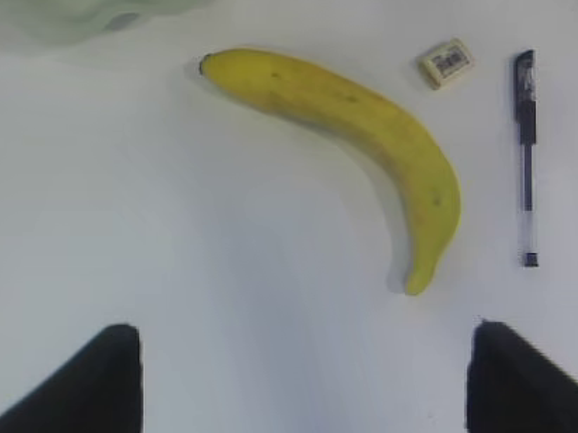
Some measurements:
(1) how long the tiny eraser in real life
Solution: Approximately 0.035 meters
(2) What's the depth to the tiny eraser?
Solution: Approximately 0.460 meters
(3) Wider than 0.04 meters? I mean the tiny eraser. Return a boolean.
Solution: False
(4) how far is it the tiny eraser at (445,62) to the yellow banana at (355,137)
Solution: Approximately 0.088 meters
